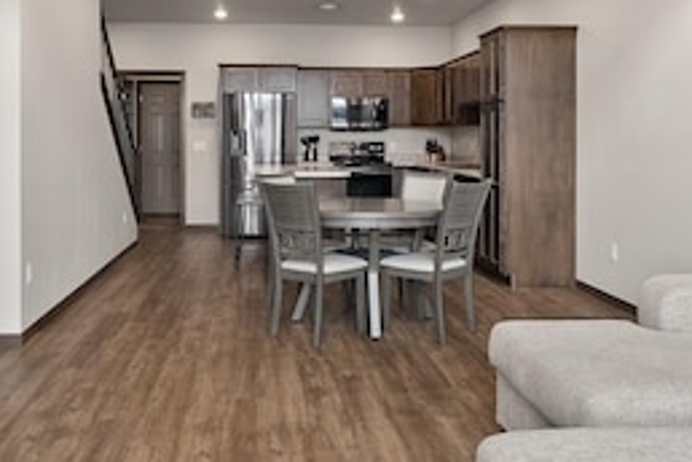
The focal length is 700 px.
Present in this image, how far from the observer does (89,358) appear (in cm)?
385

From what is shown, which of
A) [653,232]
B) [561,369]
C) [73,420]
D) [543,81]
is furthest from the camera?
[543,81]

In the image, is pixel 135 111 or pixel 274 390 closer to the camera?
pixel 274 390

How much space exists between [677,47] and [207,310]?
3.43 metres

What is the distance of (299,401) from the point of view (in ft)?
10.7

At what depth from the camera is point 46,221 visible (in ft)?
14.4

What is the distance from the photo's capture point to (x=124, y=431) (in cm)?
296

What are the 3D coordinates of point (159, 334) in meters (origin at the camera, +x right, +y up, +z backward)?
(-1.14, -0.59, -4.33)

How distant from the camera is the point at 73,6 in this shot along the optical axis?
475 cm

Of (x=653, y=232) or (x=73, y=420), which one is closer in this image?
(x=73, y=420)

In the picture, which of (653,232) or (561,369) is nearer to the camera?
(561,369)

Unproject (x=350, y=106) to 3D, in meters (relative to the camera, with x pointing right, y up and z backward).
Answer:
(0.04, 1.64, -8.80)

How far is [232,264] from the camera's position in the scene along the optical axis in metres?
6.67

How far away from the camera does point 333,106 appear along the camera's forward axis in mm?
8764

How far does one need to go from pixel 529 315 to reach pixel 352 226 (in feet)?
4.78

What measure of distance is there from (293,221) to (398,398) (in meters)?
1.22

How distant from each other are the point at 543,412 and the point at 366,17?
6.78m

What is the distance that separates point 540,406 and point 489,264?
12.5 ft

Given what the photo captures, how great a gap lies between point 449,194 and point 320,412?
1.51m

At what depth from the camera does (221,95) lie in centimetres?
845

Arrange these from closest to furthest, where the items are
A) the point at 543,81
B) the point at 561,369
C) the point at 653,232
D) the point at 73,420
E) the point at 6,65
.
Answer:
the point at 561,369, the point at 73,420, the point at 6,65, the point at 653,232, the point at 543,81

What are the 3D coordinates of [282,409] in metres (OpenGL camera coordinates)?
(-0.28, -0.74, -3.18)

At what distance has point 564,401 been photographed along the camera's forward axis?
87.5 inches
